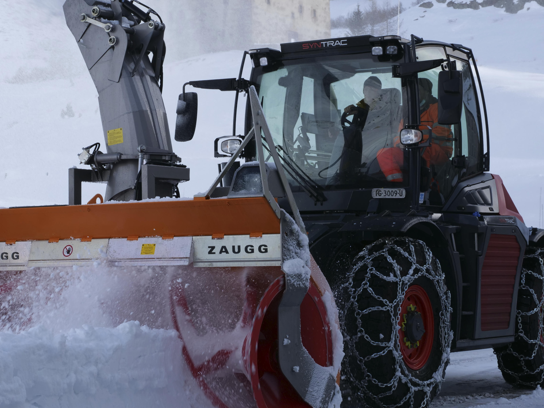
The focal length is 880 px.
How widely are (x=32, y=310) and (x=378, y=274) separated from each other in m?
1.97

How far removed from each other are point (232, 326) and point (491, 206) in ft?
8.52

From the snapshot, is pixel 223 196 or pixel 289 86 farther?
pixel 289 86

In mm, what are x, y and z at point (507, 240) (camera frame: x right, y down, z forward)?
(1669, 259, 6262)

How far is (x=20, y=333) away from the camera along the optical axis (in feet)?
12.8

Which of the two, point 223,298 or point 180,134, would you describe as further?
point 180,134

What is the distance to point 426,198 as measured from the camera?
5.65 metres

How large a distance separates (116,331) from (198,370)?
20.5 inches

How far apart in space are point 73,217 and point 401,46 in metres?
2.33

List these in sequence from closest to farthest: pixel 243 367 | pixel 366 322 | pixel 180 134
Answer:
pixel 243 367 → pixel 366 322 → pixel 180 134

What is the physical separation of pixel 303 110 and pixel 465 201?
1.26 m

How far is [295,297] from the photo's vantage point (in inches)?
170

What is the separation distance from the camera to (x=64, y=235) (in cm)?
504

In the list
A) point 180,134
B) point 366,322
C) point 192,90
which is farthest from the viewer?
point 192,90

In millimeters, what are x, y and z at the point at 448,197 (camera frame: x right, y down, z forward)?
(1182, -44, 5925)

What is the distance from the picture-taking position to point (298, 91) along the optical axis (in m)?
5.98

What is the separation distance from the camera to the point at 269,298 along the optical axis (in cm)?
419

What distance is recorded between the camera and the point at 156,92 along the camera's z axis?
6481mm

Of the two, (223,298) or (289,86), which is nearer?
(223,298)

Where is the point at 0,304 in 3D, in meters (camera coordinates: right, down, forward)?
(-1.61, 0.59, 5.18)

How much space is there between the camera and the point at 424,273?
5.10m

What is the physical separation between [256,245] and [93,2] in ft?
9.34

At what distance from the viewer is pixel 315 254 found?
210 inches
